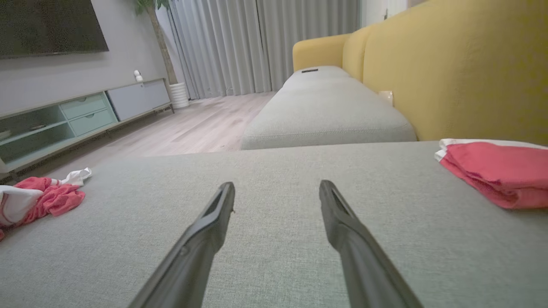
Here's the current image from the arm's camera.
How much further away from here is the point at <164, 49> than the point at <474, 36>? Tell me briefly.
2.71 m, approximately.
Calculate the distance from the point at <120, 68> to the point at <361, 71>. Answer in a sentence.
I'd say 2.92 m.
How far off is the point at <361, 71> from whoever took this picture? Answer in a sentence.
It's 1.51 m away.
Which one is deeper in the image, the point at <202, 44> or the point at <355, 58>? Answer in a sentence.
The more distant is the point at <202, 44>.
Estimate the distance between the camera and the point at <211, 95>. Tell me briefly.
About 4.07 m from the camera.
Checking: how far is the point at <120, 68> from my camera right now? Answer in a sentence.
I'd estimate 2.65 m.
